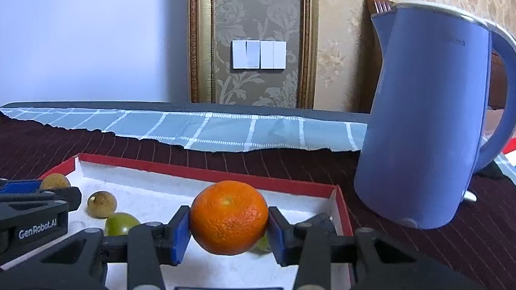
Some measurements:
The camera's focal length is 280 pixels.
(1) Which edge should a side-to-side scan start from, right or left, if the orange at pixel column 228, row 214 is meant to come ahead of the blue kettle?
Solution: left
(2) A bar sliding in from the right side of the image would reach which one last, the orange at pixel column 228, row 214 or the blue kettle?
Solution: the orange
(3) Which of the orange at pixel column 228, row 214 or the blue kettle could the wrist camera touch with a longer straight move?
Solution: the blue kettle
